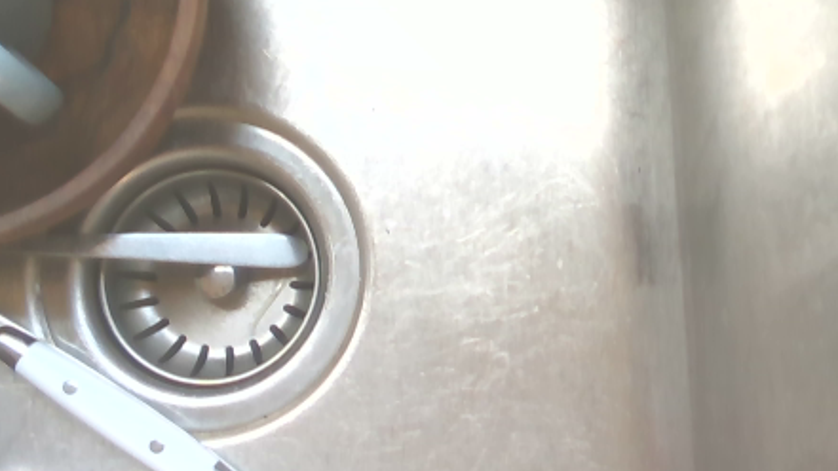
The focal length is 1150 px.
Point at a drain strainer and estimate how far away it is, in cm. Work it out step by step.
Pixel: (215, 325)
Edge pixels: (101, 278), (320, 278)
Size in pixels = 320 - 101 = 219 px
Actual size ~ 7.2 cm
Distance = focal length * actual size / size in pixels = 1150 * 7.2 / 219 = 37.8 cm
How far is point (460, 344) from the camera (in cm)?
38.0
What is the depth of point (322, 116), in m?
0.384
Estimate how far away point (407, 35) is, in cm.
38.6
